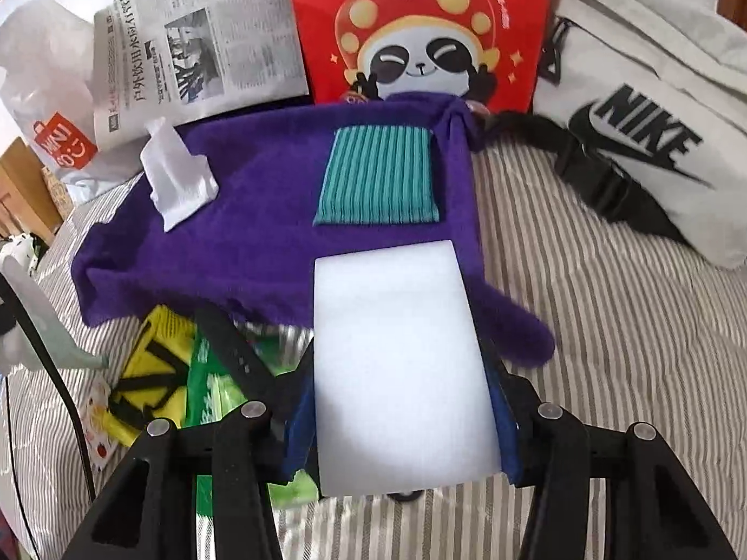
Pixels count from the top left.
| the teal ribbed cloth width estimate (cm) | 8.5 |
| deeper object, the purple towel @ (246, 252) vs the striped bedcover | purple towel |
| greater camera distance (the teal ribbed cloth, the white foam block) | teal ribbed cloth |
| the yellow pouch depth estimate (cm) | 15.6 |
